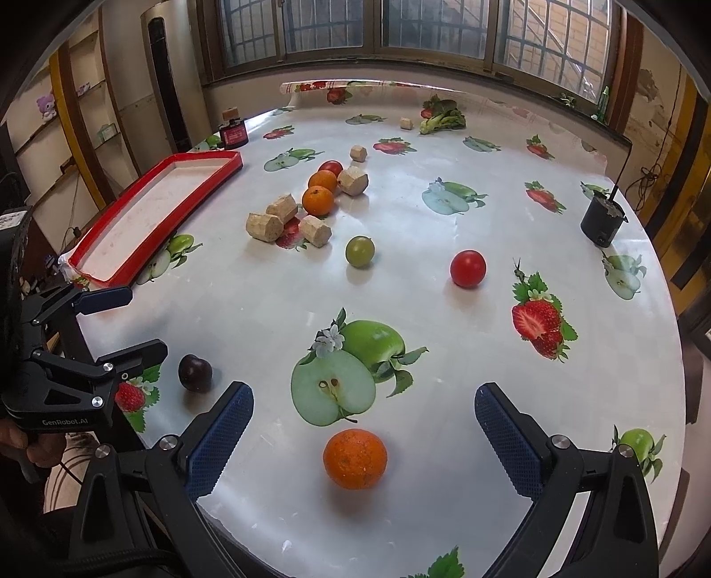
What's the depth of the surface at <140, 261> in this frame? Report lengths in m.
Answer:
About 0.247 m from the camera.
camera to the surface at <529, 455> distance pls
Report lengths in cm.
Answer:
The camera is 6.3 cm from the surface at <529, 455>.
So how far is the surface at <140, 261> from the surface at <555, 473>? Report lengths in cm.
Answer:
38.9 cm
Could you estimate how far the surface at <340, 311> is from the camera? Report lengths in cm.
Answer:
The depth is 22.0 cm.
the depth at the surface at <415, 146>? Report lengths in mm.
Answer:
It's 418 mm away.
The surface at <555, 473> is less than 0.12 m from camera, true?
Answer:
yes
